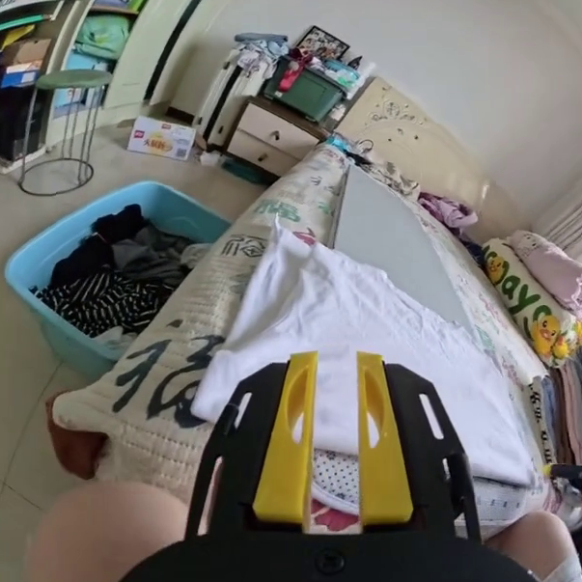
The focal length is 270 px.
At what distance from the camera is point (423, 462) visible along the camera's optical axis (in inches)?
2.28

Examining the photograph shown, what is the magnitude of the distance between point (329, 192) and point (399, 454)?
33.61 inches

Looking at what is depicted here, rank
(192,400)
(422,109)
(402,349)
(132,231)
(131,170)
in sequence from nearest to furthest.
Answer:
(192,400) < (402,349) < (132,231) < (131,170) < (422,109)

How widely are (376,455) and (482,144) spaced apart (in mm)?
2624

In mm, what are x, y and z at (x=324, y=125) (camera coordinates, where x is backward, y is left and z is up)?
(-1802, -196, 1208)

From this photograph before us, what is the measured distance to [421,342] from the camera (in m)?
0.396

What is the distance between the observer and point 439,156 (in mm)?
1875

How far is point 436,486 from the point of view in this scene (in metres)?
0.050

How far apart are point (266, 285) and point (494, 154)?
8.325 feet

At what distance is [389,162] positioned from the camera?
5.769ft

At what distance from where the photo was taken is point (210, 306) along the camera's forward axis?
0.893 feet

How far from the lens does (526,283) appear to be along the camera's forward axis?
119.0 cm

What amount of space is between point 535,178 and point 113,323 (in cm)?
304.1

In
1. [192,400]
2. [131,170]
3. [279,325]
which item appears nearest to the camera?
[192,400]

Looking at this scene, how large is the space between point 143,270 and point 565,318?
177.8cm

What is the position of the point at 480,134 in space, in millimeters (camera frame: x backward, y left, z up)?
(-1714, -1454, 1393)

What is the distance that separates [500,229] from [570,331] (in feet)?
4.738

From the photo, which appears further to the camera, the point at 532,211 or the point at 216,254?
the point at 532,211

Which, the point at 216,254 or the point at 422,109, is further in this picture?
the point at 422,109

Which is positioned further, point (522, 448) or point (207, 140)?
point (207, 140)

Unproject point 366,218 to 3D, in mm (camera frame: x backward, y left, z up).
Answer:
(-743, -206, 210)

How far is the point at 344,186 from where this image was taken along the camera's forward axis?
3.034 feet

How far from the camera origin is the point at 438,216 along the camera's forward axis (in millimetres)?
1831
